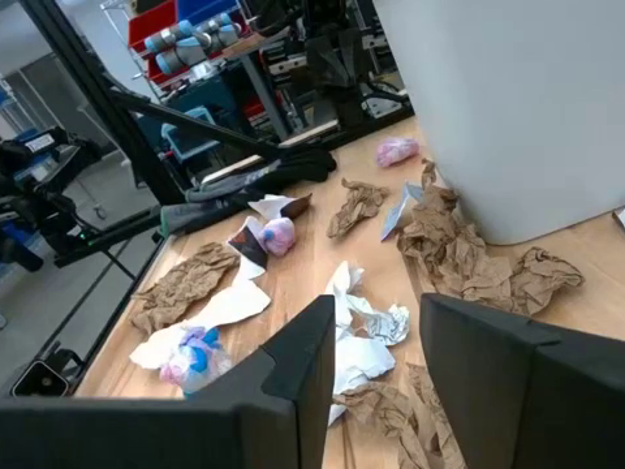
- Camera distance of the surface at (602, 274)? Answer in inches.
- roughly 10.8 inches
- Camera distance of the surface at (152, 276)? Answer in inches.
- roughly 24.1 inches
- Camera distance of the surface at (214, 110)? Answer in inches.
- roughly 105.0 inches
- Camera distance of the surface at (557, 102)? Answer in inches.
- roughly 10.5 inches
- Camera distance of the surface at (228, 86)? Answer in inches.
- roughly 105.4 inches
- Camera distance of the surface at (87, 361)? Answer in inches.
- roughly 19.4 inches
